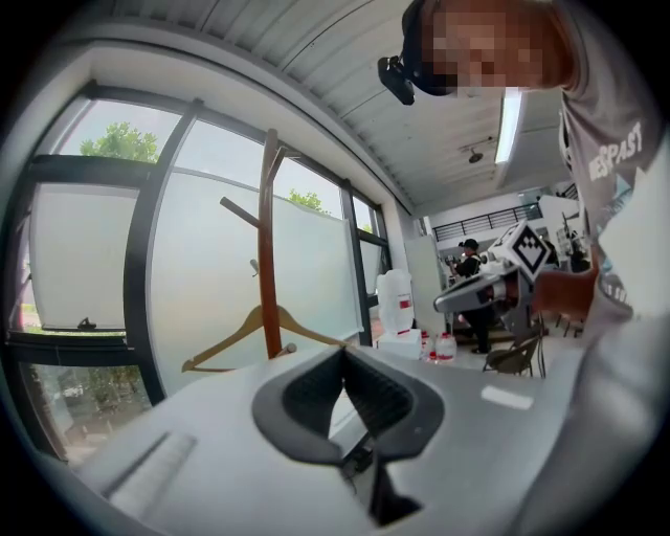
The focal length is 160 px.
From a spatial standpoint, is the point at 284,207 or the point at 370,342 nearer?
the point at 284,207

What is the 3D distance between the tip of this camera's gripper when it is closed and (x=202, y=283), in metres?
0.916

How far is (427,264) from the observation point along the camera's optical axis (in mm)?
2073

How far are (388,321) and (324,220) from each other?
3.556ft

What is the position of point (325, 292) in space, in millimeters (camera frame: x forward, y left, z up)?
(1364, 115, -213)

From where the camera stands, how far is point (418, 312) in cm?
214.3

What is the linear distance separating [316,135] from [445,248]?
6037 millimetres

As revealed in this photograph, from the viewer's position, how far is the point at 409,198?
302.5 cm

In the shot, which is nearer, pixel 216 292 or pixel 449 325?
pixel 216 292

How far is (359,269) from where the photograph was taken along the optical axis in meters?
1.712

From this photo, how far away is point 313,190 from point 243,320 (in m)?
1.342

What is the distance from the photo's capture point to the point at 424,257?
6.904 ft

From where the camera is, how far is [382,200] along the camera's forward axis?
8.002 feet

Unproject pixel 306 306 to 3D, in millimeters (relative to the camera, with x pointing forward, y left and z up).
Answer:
(1186, 247, -293)

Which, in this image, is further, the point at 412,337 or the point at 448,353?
the point at 448,353

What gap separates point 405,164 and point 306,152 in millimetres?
1542

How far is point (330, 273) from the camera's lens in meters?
1.453

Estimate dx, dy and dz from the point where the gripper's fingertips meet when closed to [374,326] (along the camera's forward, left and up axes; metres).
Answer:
(1.697, -0.424, -0.642)

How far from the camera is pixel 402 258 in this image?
2.374 m

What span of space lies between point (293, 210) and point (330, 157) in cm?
77.6

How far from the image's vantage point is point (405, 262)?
7.671 ft

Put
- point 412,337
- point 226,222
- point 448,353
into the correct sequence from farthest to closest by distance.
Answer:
point 448,353 > point 412,337 > point 226,222

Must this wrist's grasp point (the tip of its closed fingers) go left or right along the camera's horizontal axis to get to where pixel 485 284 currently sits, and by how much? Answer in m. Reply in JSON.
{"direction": "right", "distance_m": 0.204}

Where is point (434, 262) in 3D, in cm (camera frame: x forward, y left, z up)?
(200.5, -135.0, 8.5)

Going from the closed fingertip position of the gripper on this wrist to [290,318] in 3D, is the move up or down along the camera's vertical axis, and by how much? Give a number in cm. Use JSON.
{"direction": "down", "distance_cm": 6.2}

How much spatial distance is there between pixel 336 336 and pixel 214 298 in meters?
1.047

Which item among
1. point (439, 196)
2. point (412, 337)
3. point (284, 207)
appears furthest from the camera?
point (439, 196)
